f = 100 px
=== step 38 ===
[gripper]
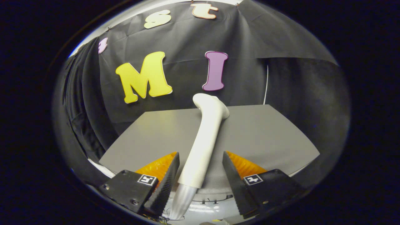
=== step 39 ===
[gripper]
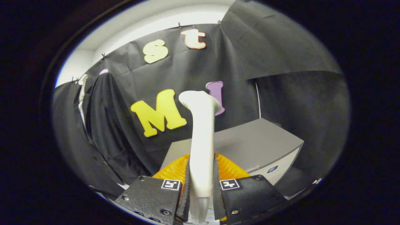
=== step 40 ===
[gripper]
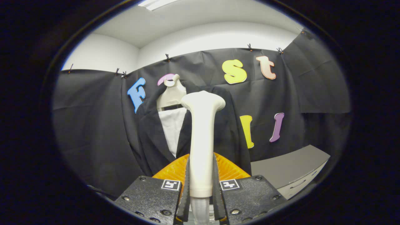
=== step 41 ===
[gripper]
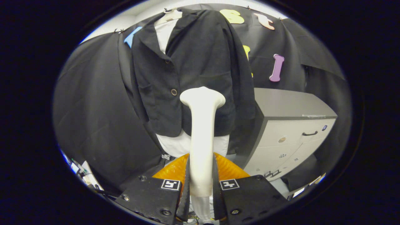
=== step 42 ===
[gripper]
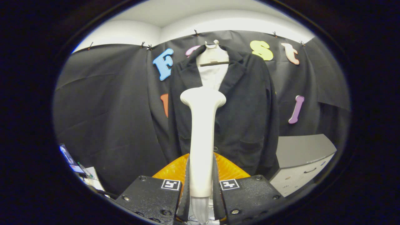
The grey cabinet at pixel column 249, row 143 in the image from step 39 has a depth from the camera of 32.2 cm.
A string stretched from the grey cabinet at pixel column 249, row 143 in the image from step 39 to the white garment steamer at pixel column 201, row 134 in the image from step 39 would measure 27.4 cm.
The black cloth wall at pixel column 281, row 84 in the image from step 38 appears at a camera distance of 38.3 cm.
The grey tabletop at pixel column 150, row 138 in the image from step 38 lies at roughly 21.3 cm from the camera.
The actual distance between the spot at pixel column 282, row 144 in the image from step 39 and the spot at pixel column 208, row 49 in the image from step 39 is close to 82.1 cm.
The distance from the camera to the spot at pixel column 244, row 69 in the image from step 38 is 51.5 cm.
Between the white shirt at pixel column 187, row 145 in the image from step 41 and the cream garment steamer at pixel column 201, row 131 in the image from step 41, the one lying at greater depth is the white shirt.
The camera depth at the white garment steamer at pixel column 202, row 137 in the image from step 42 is 13.0 cm.
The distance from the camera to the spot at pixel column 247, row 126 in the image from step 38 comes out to 21.8 cm.
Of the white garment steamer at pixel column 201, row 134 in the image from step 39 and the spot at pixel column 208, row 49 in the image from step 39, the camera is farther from the spot at pixel column 208, row 49 in the image from step 39.
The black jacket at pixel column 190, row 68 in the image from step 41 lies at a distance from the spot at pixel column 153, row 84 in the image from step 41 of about 14.6 cm.
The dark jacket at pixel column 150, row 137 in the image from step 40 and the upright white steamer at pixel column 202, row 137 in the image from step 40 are 27.2 cm apart.
